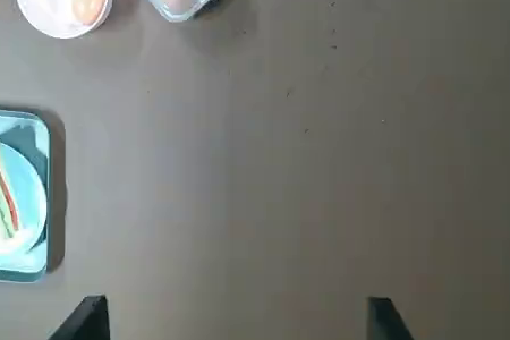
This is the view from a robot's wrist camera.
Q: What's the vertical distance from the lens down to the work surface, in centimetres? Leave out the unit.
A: 60.0
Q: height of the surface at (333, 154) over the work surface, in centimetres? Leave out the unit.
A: 0.0
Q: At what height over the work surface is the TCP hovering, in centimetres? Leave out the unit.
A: 45.5
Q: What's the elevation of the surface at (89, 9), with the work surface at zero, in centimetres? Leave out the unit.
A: 3.0
